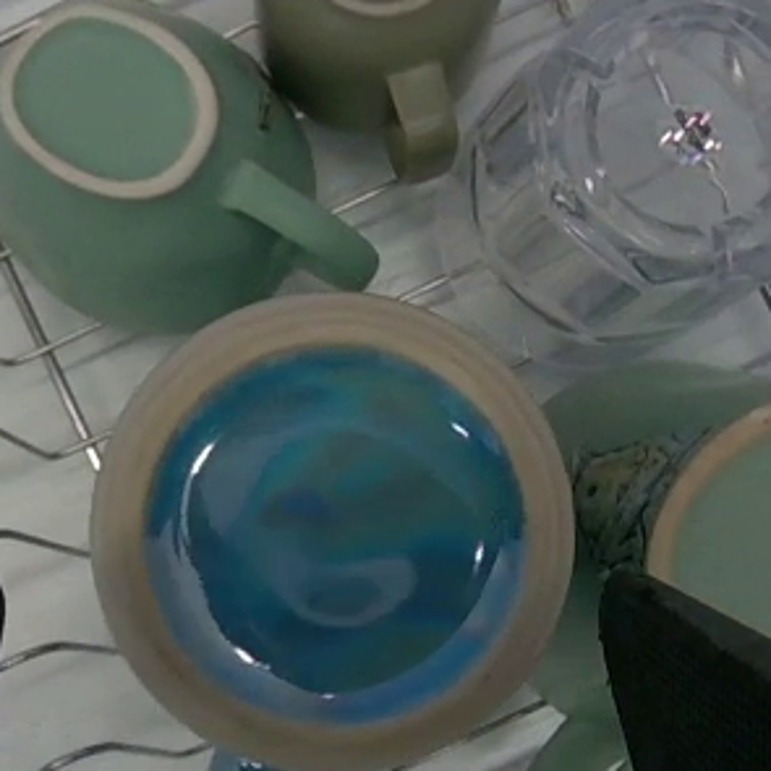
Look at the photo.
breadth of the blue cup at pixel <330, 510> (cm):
8
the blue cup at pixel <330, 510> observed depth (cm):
18
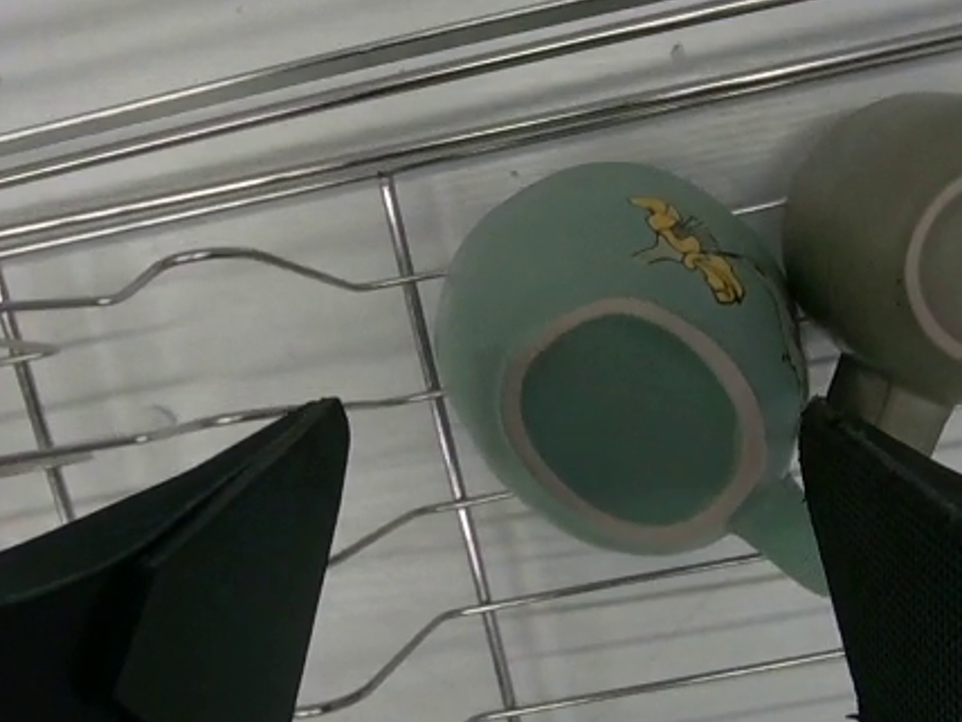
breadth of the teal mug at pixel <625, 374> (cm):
7
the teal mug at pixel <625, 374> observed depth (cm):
16
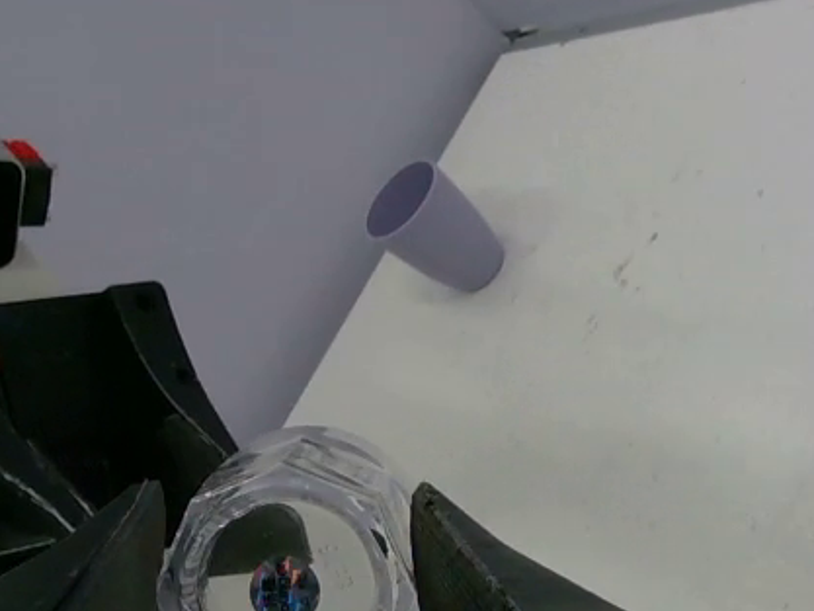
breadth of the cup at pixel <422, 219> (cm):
7
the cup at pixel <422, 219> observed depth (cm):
59
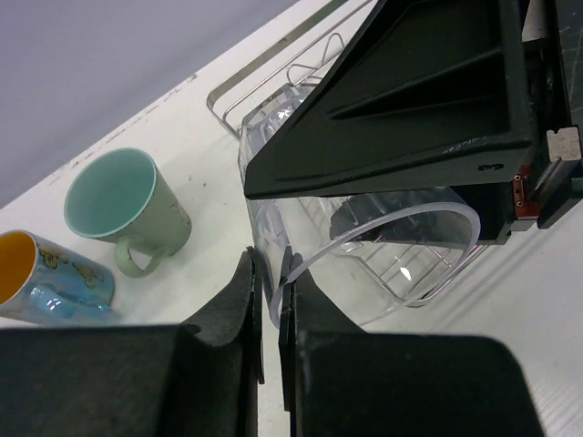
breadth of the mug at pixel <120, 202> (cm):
9
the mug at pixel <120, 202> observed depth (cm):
41
